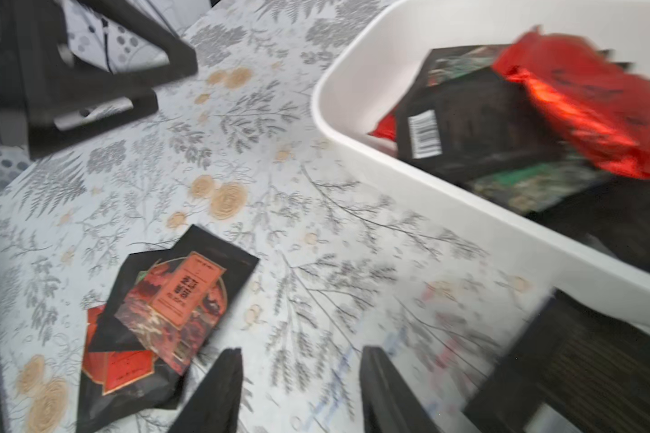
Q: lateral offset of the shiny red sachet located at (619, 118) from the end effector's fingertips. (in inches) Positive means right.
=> +6.0
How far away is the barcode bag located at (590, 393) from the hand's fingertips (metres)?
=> 0.142
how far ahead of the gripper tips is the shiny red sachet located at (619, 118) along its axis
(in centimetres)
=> 8.3
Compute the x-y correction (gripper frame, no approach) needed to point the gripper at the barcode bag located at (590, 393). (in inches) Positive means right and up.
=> (+5.1, -2.0)
